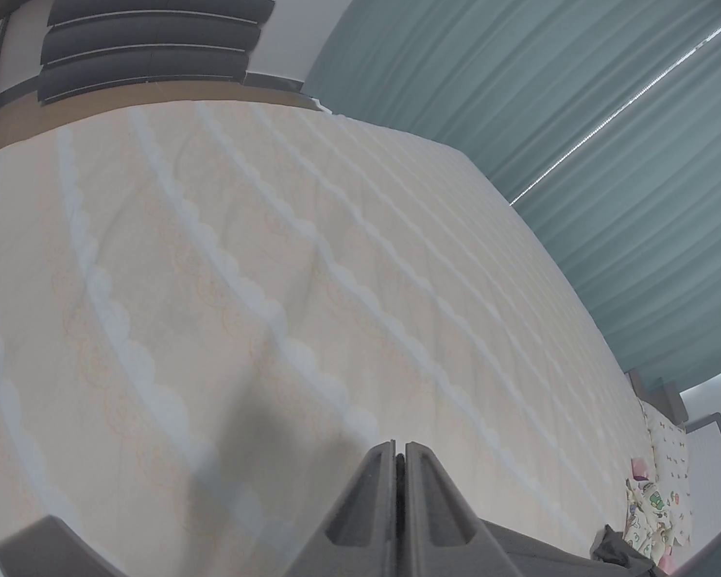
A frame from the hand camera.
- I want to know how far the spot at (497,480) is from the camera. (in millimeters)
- Roughly 158mm.
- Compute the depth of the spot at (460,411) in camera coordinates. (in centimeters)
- Close to 18.3cm.
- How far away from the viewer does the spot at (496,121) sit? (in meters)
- The spot at (496,121) sits about 1.098m away.
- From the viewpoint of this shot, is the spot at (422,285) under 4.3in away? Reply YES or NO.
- NO
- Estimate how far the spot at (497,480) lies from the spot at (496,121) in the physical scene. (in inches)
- I get 60.3in.
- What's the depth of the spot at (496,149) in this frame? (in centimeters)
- Its depth is about 115.4cm.
